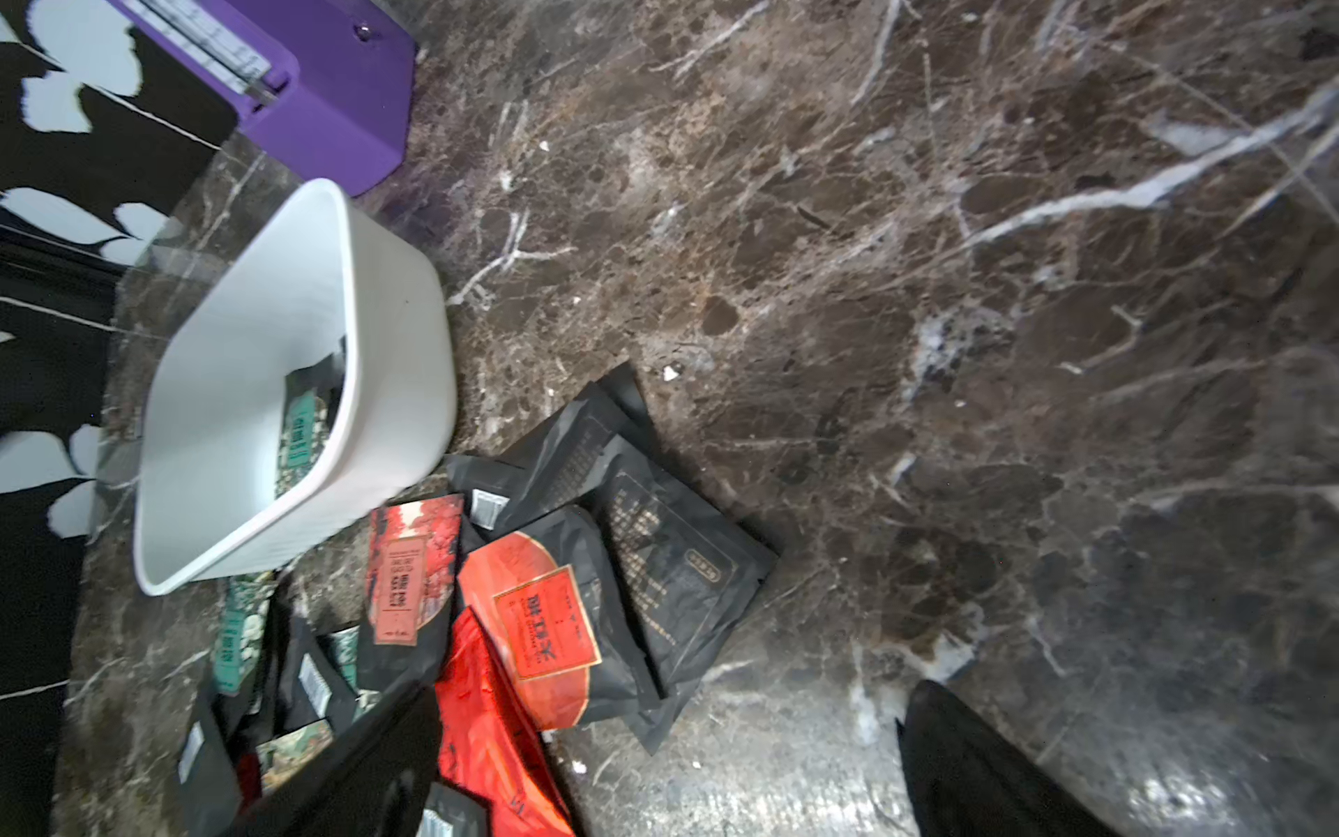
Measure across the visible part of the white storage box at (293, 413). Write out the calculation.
Real size ≈ 24.3 cm
Edge pixels: (146, 592), (423, 256)
Size in pixels = √((423 - 146)² + (592 - 256)²) = 435 px
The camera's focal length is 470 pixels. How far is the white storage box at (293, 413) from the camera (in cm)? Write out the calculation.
Depth = focal length · real size / size in pixels = 470 · 24.3 / 435 = 26.3 cm
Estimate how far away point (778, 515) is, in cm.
17.0
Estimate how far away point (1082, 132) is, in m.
0.143
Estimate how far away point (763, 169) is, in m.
0.194
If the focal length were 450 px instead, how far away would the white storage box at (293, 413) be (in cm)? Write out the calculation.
Depth = focal length · real size / size in pixels = 450 · 24.3 / 435 = 25.1 cm
